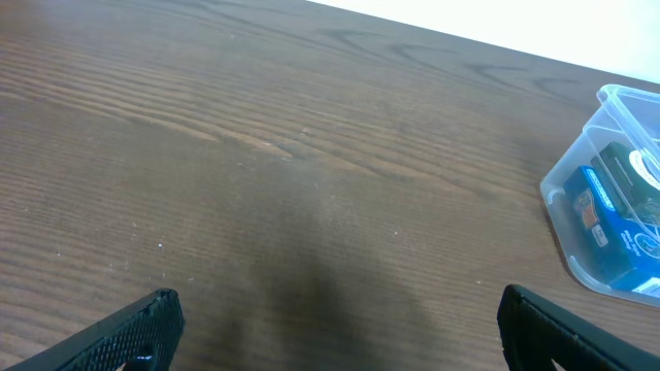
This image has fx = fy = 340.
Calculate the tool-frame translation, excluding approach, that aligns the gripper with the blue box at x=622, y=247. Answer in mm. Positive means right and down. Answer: (187, 57)
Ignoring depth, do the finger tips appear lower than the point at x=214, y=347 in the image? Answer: no
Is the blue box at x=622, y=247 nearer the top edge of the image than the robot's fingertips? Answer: yes
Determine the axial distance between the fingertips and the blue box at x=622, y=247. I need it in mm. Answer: 104
